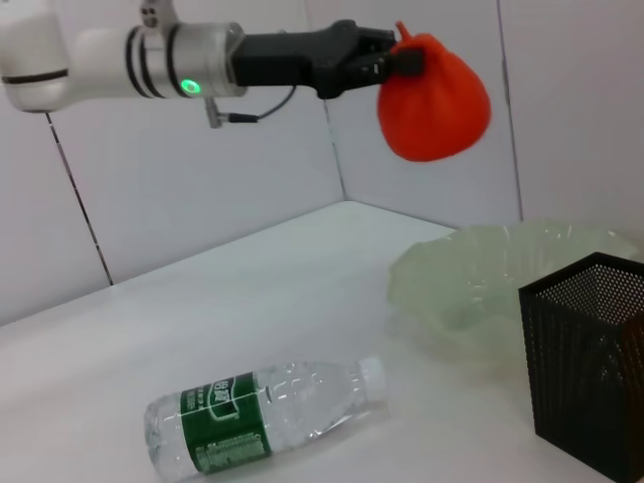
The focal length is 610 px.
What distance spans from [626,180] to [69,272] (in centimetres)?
72.5

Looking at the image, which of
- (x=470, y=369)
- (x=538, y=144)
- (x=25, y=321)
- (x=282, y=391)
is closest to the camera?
(x=282, y=391)

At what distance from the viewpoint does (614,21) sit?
0.515m

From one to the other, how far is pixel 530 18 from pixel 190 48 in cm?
32.6

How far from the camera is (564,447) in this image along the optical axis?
39.4cm

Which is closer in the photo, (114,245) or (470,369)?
(470,369)

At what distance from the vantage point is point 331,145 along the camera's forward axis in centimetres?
101.7

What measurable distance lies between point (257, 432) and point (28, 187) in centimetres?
57.6

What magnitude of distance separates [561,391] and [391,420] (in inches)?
5.35

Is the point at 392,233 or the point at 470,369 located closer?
the point at 470,369

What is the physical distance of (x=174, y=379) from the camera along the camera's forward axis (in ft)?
1.947

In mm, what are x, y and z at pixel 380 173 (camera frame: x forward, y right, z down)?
(925, 79, -106)

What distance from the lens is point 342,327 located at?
2.035ft

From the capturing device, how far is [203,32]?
0.477 meters

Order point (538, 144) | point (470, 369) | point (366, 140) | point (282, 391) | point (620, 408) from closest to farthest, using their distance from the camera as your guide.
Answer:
1. point (620, 408)
2. point (282, 391)
3. point (470, 369)
4. point (538, 144)
5. point (366, 140)

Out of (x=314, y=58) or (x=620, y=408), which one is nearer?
(x=620, y=408)

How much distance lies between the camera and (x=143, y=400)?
56.8 centimetres

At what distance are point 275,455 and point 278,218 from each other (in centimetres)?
58.7

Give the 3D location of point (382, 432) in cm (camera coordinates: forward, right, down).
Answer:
(45.2, 4.0, 14.0)

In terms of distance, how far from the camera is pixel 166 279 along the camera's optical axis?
865mm

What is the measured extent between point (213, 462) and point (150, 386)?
185 mm

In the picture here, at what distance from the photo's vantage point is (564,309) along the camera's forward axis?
1.145 ft

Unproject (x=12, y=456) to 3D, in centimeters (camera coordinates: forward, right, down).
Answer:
(52.9, -27.2, 18.4)
